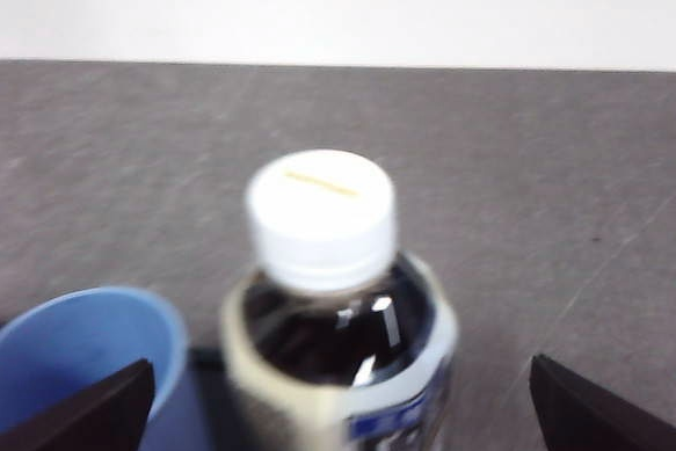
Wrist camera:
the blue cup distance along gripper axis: 10 centimeters
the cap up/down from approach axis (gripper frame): up 4 centimeters
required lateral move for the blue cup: left
